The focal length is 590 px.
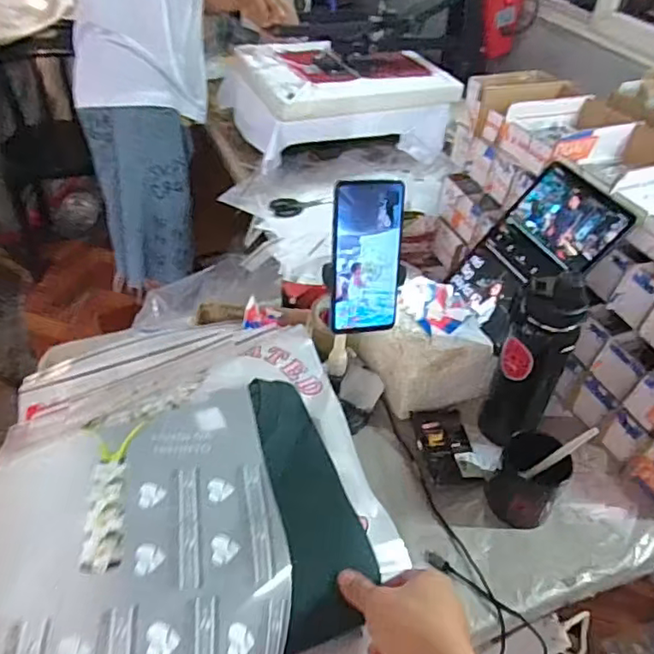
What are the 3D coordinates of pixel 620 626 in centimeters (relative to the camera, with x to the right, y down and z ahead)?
(73.2, 74.7, 146.9)

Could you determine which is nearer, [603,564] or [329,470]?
[329,470]

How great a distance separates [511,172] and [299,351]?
487 mm

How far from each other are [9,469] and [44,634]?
16.6 cm

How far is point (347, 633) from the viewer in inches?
19.68

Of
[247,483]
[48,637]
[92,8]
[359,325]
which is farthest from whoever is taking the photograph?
[92,8]

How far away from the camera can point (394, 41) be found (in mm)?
1579

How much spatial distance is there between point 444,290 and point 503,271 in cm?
9.1

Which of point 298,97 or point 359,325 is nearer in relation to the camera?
point 359,325

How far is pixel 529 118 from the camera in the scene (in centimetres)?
94.6

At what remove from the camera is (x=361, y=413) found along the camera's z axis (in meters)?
0.86

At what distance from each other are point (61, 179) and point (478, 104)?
2097 millimetres

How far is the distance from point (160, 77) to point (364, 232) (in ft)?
3.26

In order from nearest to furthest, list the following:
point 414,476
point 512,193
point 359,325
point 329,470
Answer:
point 329,470 < point 359,325 < point 414,476 < point 512,193

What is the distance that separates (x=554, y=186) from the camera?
840 millimetres

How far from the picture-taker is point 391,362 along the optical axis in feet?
2.69

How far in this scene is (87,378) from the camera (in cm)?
83.7

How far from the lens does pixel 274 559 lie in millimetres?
473

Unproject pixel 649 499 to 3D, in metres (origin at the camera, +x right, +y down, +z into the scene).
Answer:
(0.432, 0.231, 0.788)

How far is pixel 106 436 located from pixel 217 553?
0.17 meters

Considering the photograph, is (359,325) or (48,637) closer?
(48,637)

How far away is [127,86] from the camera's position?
1.35 meters

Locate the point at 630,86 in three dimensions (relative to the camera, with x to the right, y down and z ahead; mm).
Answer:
(527, -418, 1022)
